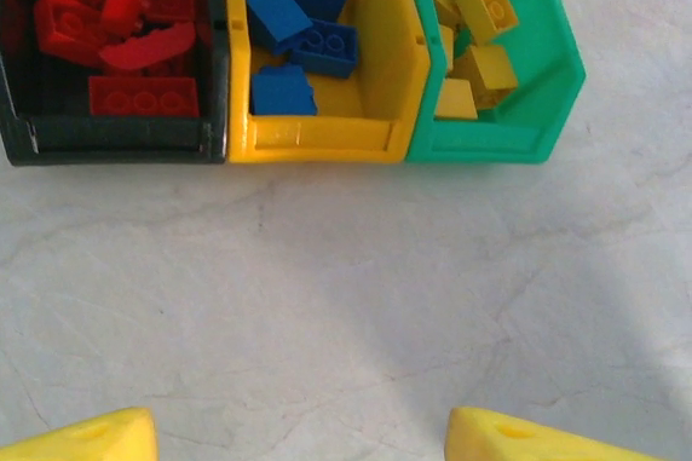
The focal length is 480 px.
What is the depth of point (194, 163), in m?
0.289
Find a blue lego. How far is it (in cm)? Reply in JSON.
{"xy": [327, 52], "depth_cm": 34.1}
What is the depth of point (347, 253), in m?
0.327
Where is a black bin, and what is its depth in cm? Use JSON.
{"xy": [47, 126], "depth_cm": 25.5}
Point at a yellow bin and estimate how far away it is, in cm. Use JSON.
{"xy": [386, 86], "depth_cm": 32.2}
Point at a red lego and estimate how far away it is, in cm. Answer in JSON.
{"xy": [115, 96], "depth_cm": 28.9}
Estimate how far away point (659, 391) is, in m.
0.364
